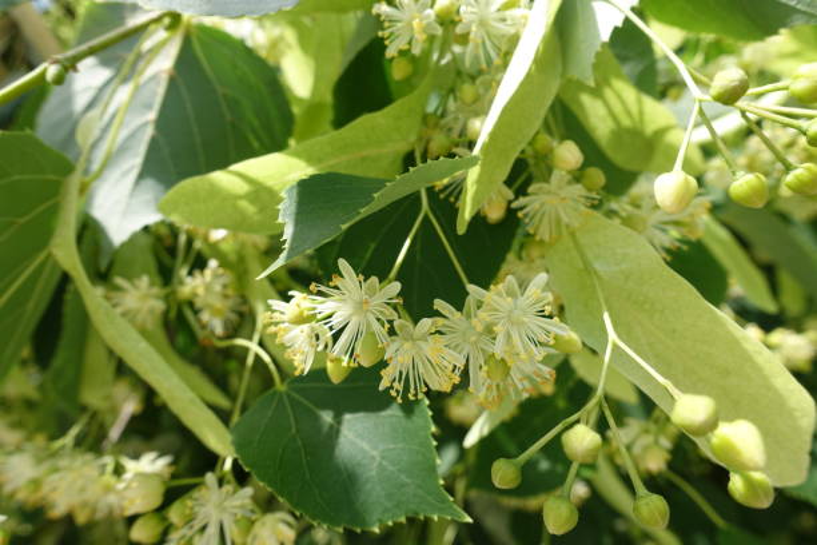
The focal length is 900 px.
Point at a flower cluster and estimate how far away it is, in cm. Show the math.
Location: (427, 342)
Edges: (267, 318), (566, 334)
Apparent size = sqrt((566 - 267)^2 + (334 - 318)^2) = 299 px
Physical size ≈ 4.2 cm
Distance from the camera = focal length * physical size / apparent size = 900 * 4.2 / 299 = 12.6 cm
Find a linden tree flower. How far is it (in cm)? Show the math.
Location: (354, 309)
Edges: (345, 259), (351, 359)
Apparent size = sqrt((351 - 345)^2 + (359 - 259)^2) = 100 px
Physical size ≈ 1.4 cm
Distance from the camera = focal length * physical size / apparent size = 900 * 1.4 / 100 = 12.6 cm
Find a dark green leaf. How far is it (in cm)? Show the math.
Location: (345, 452)
Edges: (240, 420), (467, 518)
Apparent size = sqrt((467 - 240)^2 + (518 - 420)^2) = 247 px
Physical size ≈ 3.8 cm
Distance from the camera = focal length * physical size / apparent size = 900 * 3.8 / 247 = 13.8 cm
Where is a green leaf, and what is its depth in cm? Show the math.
Location: (295, 163)
Edges: (172, 219), (421, 120)
Apparent size = sqrt((421 - 172)^2 + (219 - 120)^2) = 268 px
Physical size ≈ 3.9 cm
Distance from the camera = focal length * physical size / apparent size = 900 * 3.9 / 268 = 13.1 cm
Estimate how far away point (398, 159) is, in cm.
14.3
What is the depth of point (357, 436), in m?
0.139
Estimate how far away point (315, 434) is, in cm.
14.2
